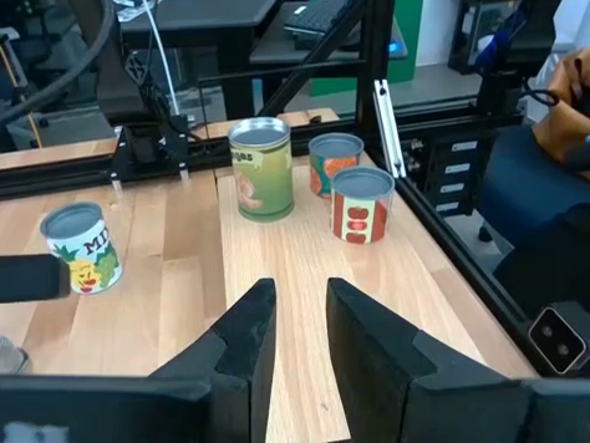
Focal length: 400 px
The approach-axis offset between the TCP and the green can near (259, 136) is 33.5 cm.
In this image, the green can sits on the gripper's left.
